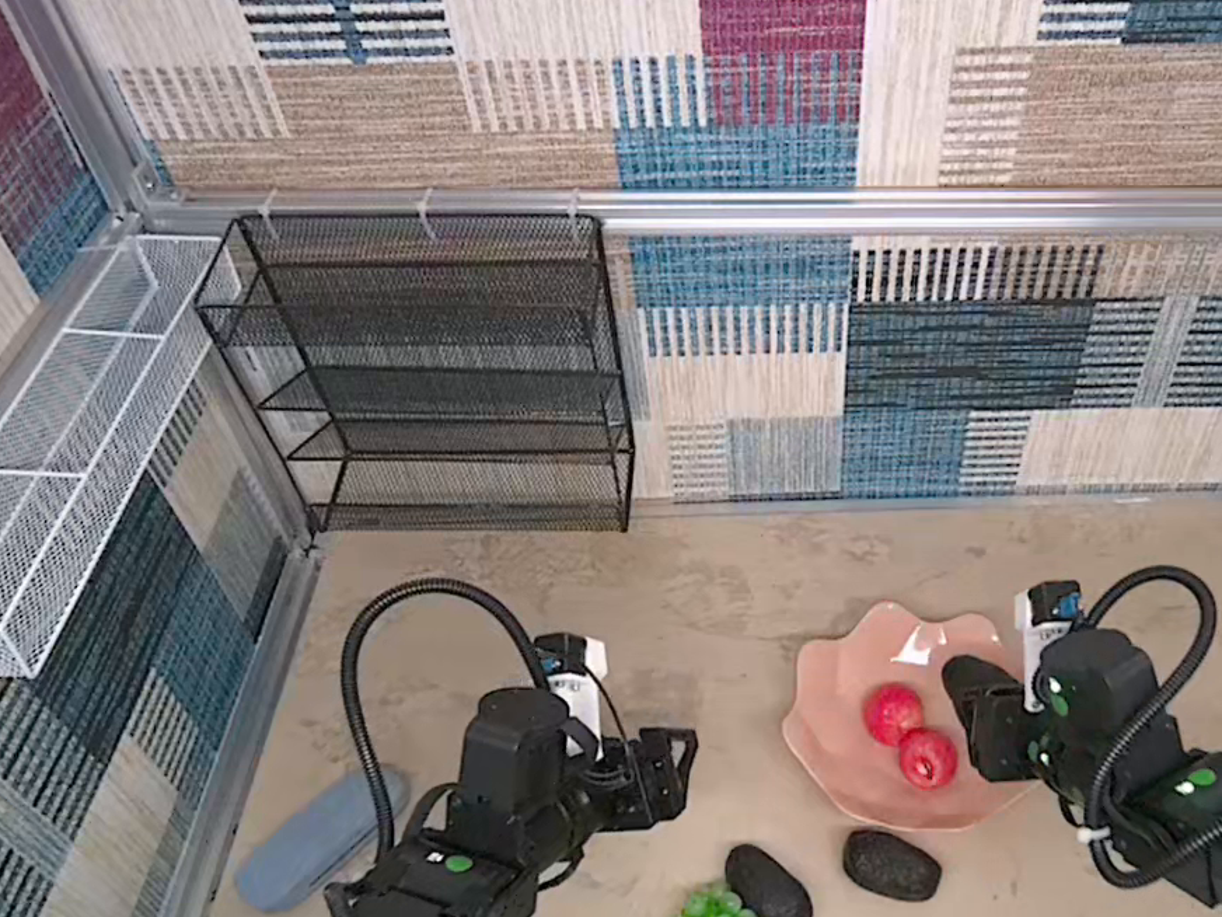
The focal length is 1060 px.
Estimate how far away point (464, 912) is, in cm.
58.4
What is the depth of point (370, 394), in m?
1.14
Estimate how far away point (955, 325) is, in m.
1.10
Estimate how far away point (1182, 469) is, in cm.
125.2
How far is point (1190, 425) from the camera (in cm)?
120.3
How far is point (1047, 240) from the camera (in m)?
1.03
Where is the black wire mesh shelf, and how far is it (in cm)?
(390, 366), 111.7 cm
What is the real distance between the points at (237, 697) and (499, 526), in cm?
33.3
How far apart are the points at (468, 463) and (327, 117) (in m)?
0.40
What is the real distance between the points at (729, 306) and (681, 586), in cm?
30.2
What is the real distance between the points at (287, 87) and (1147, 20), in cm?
70.8
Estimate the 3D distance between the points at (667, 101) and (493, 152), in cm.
16.2
